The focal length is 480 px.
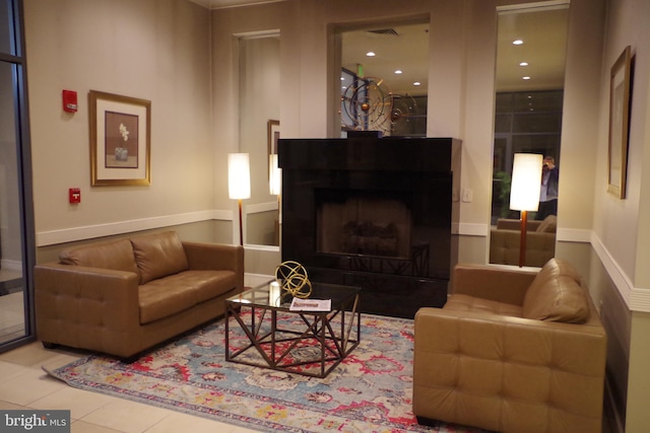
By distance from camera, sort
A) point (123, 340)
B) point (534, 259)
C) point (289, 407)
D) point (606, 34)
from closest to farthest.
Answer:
point (289, 407)
point (123, 340)
point (606, 34)
point (534, 259)

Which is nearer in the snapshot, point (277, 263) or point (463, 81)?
point (463, 81)

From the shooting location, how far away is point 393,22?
4641mm

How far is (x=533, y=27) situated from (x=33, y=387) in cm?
504

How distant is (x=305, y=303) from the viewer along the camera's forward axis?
313cm

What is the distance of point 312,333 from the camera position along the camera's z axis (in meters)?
3.75

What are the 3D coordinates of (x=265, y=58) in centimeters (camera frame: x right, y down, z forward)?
(-70, -187, 562)

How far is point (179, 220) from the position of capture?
4961 mm

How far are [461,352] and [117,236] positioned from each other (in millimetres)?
3164

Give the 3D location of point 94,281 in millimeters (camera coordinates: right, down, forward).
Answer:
(-1562, 441, 3240)

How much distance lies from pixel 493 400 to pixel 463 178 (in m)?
2.43

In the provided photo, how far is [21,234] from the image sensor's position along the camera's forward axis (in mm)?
3527

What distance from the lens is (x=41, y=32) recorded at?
11.5 feet

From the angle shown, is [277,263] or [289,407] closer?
[289,407]

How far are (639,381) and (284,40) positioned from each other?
4.24 metres

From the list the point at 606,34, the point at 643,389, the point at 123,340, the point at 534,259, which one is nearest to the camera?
the point at 643,389

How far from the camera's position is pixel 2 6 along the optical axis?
336 centimetres

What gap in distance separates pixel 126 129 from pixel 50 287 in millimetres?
1568

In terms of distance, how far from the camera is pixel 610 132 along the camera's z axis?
10.1 ft

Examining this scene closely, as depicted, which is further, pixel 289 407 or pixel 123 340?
pixel 123 340

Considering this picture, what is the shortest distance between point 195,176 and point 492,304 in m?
3.36

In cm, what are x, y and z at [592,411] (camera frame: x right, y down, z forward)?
(123, 89, 219)

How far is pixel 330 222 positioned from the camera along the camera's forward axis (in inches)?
185
